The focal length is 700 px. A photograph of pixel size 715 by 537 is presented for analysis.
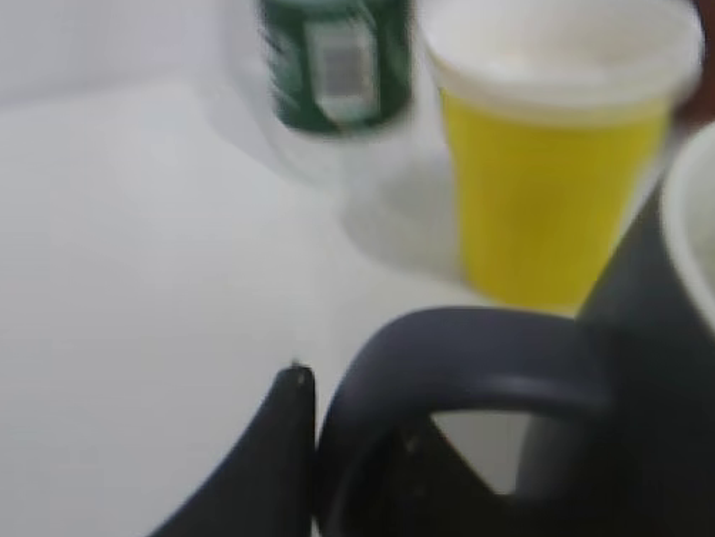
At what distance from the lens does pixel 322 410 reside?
0.199 m

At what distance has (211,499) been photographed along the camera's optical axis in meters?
0.079

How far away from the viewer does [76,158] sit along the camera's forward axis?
305mm

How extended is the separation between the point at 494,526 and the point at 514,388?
0.047 feet

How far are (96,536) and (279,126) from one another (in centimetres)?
15.9

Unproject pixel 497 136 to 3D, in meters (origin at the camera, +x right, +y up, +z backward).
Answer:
(0.036, 0.035, -0.183)

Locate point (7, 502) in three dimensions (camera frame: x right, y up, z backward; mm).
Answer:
(-91, -61, -184)

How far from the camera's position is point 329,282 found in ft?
0.783

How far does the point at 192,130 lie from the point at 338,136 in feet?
0.301

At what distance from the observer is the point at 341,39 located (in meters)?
0.233

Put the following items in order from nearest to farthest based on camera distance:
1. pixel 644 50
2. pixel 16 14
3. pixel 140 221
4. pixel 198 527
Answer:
pixel 198 527, pixel 644 50, pixel 140 221, pixel 16 14

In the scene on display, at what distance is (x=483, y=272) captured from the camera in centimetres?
22.8

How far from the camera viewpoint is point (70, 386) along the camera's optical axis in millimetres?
211

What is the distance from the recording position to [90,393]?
0.208 m

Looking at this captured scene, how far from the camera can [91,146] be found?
312 millimetres

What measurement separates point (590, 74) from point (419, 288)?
0.278 ft

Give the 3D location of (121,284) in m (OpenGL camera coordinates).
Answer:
(-0.083, -0.005, -0.243)

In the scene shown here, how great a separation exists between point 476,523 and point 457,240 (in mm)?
182

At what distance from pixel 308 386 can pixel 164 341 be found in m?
0.124

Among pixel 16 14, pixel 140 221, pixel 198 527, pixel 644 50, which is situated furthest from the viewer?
pixel 16 14

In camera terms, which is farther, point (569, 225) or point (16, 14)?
point (16, 14)

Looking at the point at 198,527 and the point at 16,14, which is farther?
the point at 16,14
